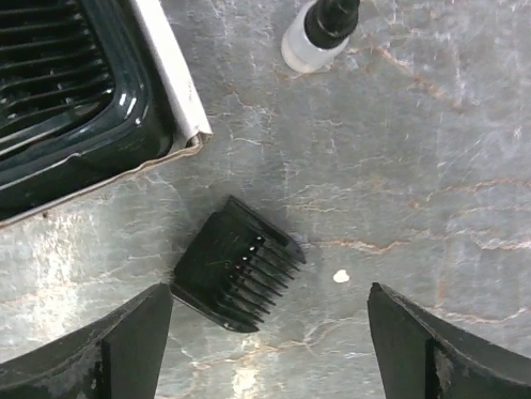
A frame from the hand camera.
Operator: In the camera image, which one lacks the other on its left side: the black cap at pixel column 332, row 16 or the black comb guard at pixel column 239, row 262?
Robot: the black comb guard
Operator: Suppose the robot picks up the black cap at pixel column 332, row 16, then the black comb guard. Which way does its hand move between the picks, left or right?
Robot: left
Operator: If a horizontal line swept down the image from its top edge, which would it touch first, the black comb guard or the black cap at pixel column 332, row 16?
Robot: the black cap
